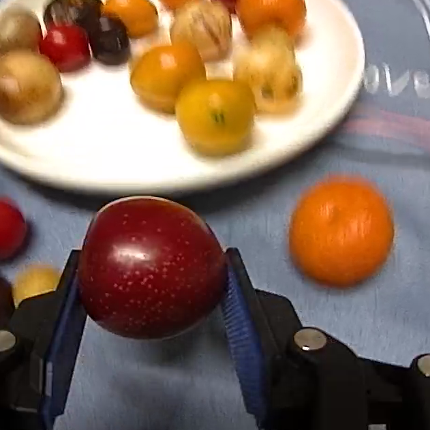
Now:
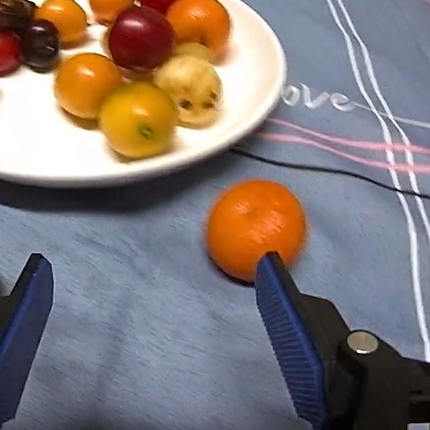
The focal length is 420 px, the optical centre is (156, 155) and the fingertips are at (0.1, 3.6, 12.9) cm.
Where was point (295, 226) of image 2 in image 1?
[381, 223]
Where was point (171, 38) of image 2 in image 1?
[244, 24]
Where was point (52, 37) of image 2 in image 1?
[120, 32]
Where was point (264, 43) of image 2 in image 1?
[340, 23]
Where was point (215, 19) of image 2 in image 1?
[288, 1]
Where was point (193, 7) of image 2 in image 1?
out of view
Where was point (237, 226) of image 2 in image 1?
[321, 226]
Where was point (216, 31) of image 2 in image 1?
[290, 14]
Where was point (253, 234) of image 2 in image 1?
[337, 233]
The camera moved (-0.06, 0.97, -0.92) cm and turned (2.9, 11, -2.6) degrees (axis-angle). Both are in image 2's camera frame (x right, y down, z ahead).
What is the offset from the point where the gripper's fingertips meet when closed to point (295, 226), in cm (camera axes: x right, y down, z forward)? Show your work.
Match in image 1: (381, 223)
Lens distortion: too large to triangulate
Depth ~ 16.4 cm
Right of the camera ~ 5.7 cm
Down from the camera ~ 2.9 cm
From the fingertips = (right, down, depth) - fingertips = (5.7, 2.9, 16.4) - (0.1, 3.6, 12.9) = (5.6, -0.7, 3.5) cm
Between the fingers? no
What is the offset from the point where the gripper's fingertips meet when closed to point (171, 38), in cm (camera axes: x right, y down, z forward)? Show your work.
Match in image 1: (244, 24)
Lens distortion: too large to triangulate
Depth ~ 22.7 cm
Right of the camera ~ 0.8 cm
Down from the camera ~ -6.5 cm
From the fingertips = (right, down, depth) - fingertips = (0.8, -6.5, 22.7) - (0.1, 3.6, 12.9) = (0.7, -10.1, 9.8) cm
Between the fingers? no
